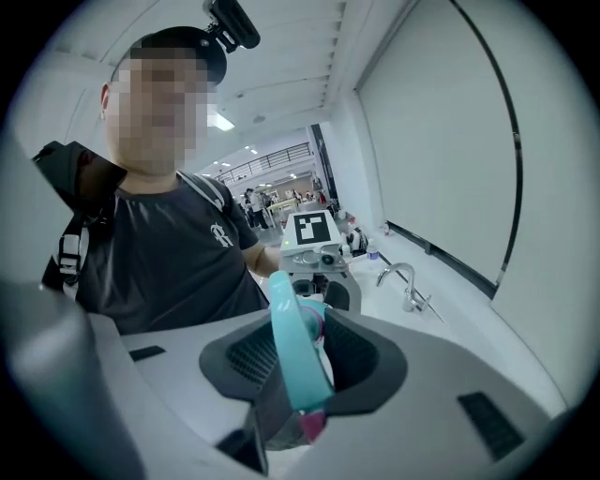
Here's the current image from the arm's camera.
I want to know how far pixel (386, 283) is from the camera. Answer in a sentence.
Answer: The range from the camera to pixel (386, 283) is 66 cm.
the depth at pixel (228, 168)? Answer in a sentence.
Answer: The camera sees pixel (228, 168) at a depth of 612 cm.
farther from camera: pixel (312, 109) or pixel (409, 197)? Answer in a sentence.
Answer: Out of pixel (312, 109) and pixel (409, 197), the one further from the camera is pixel (312, 109).
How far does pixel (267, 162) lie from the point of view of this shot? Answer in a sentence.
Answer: Pixel (267, 162) appears at a camera distance of 631 cm.
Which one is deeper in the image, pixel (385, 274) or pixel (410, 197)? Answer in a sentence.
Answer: Comparing pixel (410, 197) with pixel (385, 274), the object at greater depth is pixel (410, 197).
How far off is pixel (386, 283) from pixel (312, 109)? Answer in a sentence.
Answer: The estimated distance from pixel (386, 283) to pixel (312, 109) is 351 cm.
